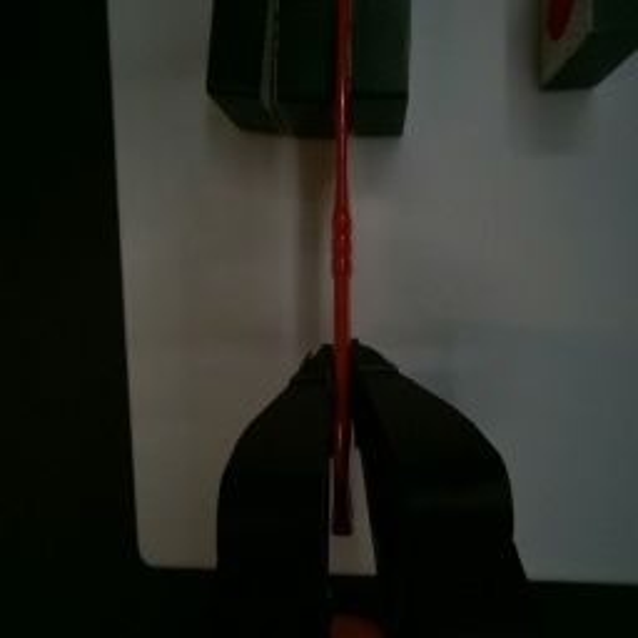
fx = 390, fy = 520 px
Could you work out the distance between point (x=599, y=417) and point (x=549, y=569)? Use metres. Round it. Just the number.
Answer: 0.05
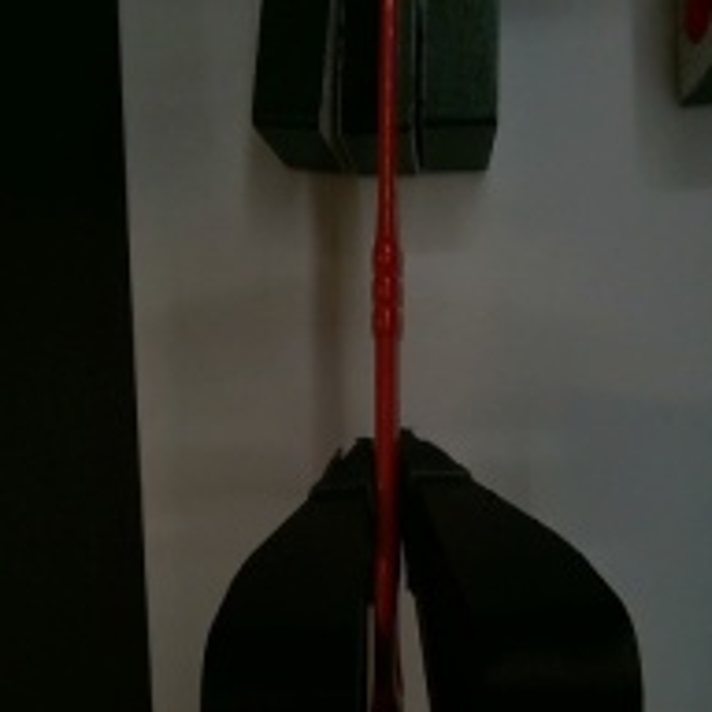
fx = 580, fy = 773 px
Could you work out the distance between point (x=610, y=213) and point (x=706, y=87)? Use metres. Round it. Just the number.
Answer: 0.03
